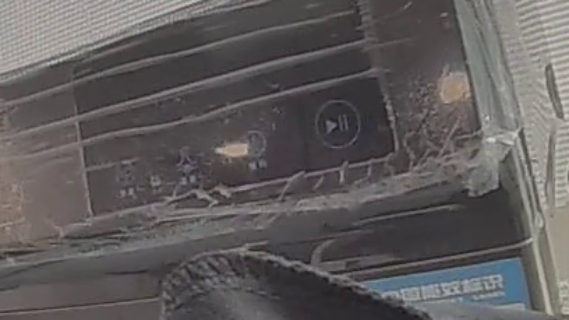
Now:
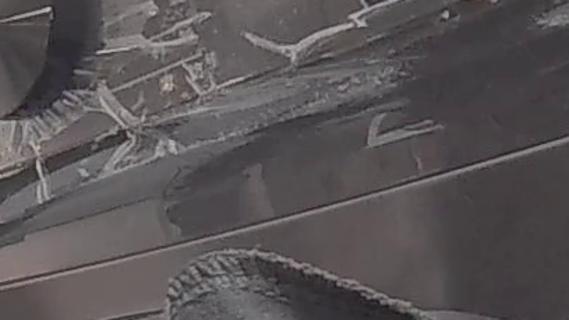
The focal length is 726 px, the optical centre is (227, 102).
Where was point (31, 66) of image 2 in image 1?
out of view
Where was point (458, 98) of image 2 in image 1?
[138, 269]
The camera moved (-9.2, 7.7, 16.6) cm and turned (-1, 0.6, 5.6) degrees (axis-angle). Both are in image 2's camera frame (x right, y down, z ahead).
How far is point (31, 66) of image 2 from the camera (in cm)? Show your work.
Same point in image 1: out of view, so can't triangulate
Depth by eye ≈ 20.7 cm
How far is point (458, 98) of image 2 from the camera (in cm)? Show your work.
Same point in image 1: (138, 269)
Lens distortion: small
With the camera's turn undone = (138, 269) rotated by (1, -0.6, -5.6) degrees = (147, 264)
Parallax in x = 147 − 458 = -311 px
Pixels from centre = 147 − 227 = -80 px
Depth = (focal length × move right − pixels from centre × move ahead) ÷ parallax = (726 × (-9.2) − (-80) × 16.6) ÷ (-311) = (-6679.2 − (-1328)) ÷ (-311) = -5351.2 ÷ (-311) = 17.2 cm
